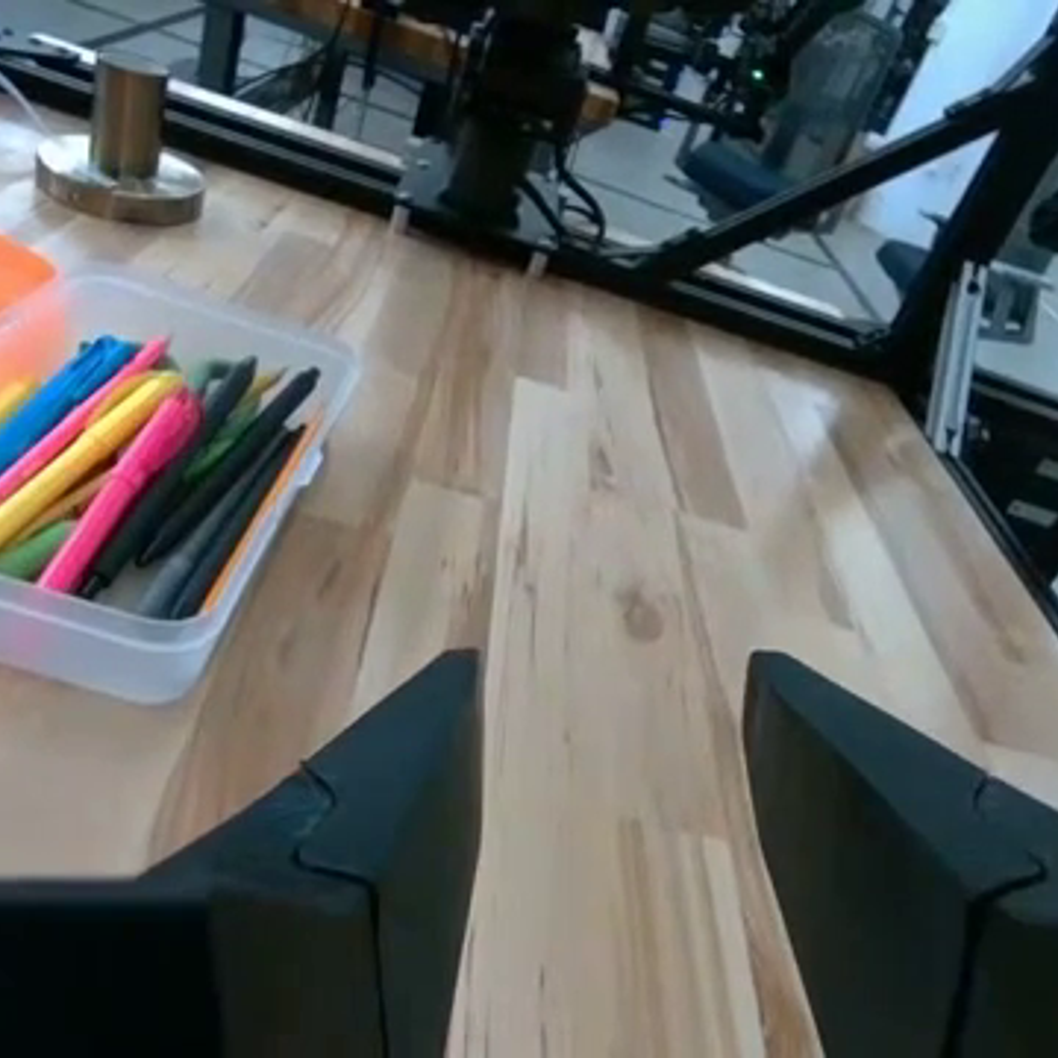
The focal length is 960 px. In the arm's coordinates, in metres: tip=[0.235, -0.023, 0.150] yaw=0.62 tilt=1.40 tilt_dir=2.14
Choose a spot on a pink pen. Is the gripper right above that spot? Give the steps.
Pink pen: pixel (54, 442)
Where the gripper would land: below the image
Error right in the image ≈ -0.158 m
Error up in the image ≈ 0.227 m
Image right, in the arm's axes = (cos(yaw), sin(yaw)) = (cos(0.62), sin(0.62)) = (0.814, 0.581)
Image up, in the arm's axes = (-sin(yaw), cos(yaw)) = (-0.581, 0.814)
Move = error right · image right + error up · image up = -0.158 · (0.814, 0.581) + 0.227 · (-0.581, 0.814) = (-0.260, 0.093) m
New position = tip + move = (0.235, -0.023) + (-0.260, 0.093) = (-0.025, 0.070) m
Length of the move = √((-0.260)² + 0.093²) = 0.276 m
Lined up (within 0.02 m)? 0.276 ≥ 0.02, so no
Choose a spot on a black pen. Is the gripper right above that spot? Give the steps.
Black pen: pixel (257, 439)
Where the gripper would land: below the image
Error right in the image ≈ -0.095 m
Error up in the image ≈ 0.268 m
Image right, in the arm's axes = (cos(yaw), sin(yaw)) = (cos(0.62), sin(0.62)) = (0.814, 0.581)
Image up, in the arm's axes = (-sin(yaw), cos(yaw)) = (-0.581, 0.814)
Move = error right · image right + error up · image up = -0.095 · (0.814, 0.581) + 0.268 · (-0.581, 0.814) = (-0.233, 0.163) m
New position = tip + move = (0.235, -0.023) + (-0.233, 0.163) = (0.002, 0.140) m
Length of the move = √((-0.233)² + 0.163²) = 0.284 m
Lined up (within 0.02 m)? 0.284 ≥ 0.02, so no
